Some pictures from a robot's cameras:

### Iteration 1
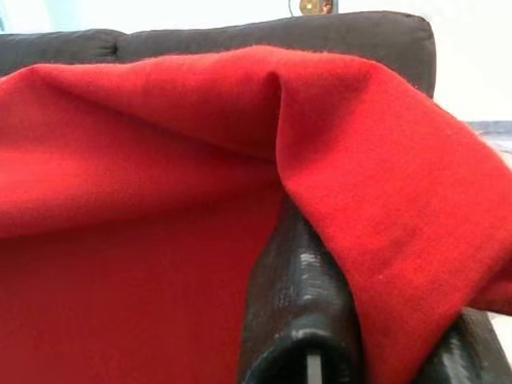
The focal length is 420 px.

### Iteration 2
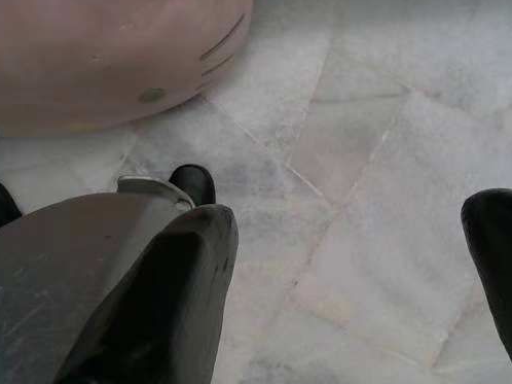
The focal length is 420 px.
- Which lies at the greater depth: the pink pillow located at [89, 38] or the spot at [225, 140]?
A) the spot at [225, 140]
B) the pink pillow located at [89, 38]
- A) the spot at [225, 140]
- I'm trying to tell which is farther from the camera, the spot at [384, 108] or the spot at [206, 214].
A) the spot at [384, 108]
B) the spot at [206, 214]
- A) the spot at [384, 108]
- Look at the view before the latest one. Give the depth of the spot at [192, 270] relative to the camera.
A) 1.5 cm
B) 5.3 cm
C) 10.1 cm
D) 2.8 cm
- C) 10.1 cm
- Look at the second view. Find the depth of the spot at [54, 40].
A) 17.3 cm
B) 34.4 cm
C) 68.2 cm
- B) 34.4 cm
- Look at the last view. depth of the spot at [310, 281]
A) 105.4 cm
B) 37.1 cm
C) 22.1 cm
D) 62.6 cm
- D) 62.6 cm
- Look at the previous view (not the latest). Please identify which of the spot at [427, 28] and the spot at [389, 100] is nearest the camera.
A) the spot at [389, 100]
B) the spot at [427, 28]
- A) the spot at [389, 100]
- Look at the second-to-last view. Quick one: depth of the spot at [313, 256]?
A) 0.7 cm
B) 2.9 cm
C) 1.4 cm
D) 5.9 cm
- D) 5.9 cm
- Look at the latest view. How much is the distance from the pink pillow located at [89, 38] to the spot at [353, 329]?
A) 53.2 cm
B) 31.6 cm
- A) 53.2 cm
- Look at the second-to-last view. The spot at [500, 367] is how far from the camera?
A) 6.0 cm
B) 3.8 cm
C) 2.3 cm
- A) 6.0 cm
